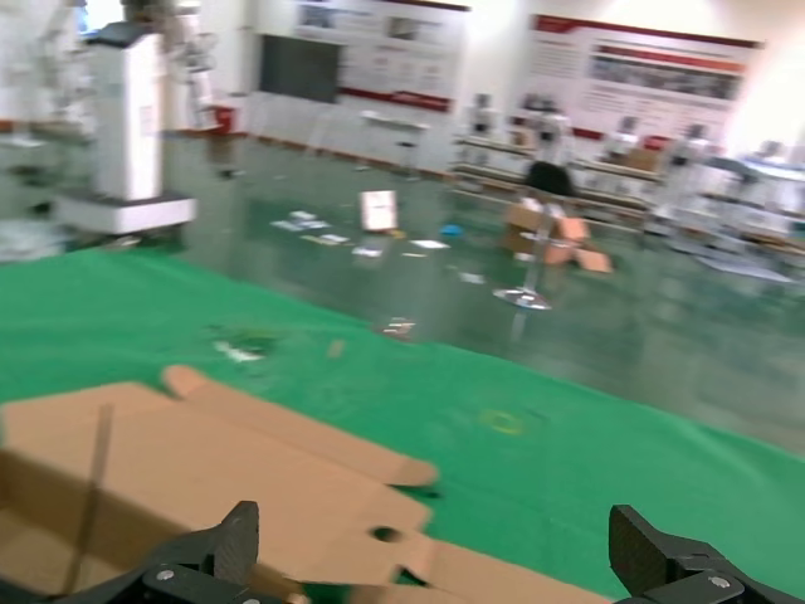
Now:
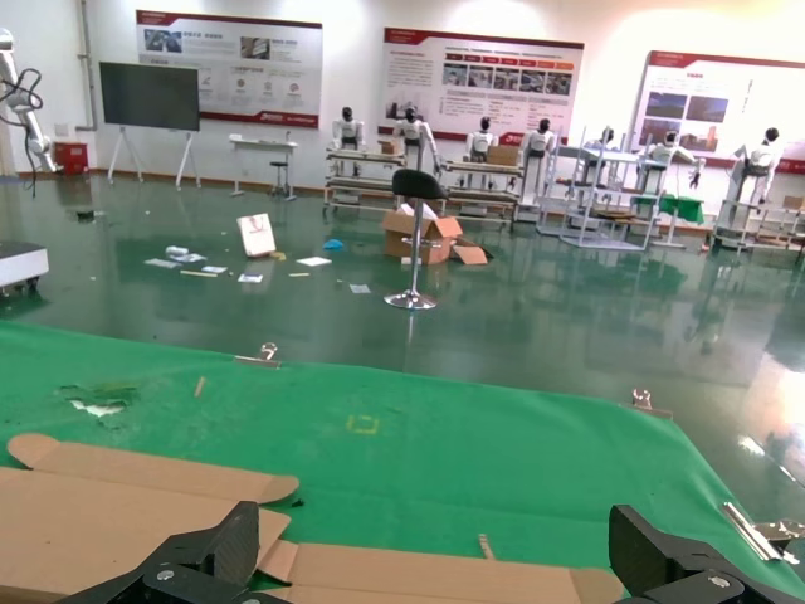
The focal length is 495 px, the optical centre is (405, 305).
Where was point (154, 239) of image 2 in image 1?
[282, 203]
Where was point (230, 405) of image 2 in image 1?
[364, 374]
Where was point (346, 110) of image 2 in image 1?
[482, 96]
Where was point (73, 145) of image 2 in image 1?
[225, 108]
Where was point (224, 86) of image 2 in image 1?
[366, 63]
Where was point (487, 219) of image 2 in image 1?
[612, 225]
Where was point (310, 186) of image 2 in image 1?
[432, 170]
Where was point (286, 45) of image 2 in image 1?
[431, 27]
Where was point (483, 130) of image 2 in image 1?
[624, 130]
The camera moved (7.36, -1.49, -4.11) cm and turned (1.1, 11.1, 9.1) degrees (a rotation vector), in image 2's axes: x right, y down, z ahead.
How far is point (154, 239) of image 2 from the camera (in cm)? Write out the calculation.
Same point in image 1: (282, 203)
Lens distortion: small
Corrected for the turn = (282, 203) rotated by (-1.1, -11.1, -9.1) degrees = (159, 236)
Parallax in x = 159 - 154 = 5 px, too small to triangulate
Estimated depth ~ 375.6 cm
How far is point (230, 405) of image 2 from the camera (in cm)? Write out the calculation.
Same point in image 1: (364, 374)
Lens distortion: small
Corrected for the turn = (364, 374) rotated by (-1.1, -11.1, -9.1) degrees = (278, 400)
Parallax in x = 278 - 230 = 48 px
Pixels from centre = 278 - 405 = -127 px
Depth = (focal length * move right - pixels from centre * move ahead) / parallax = (495 * 7.36 - (-127) * (-4.11)) / 48 = (3643.2 - 521.97) / 48 = 3121.23 / 48 = 65.0 cm
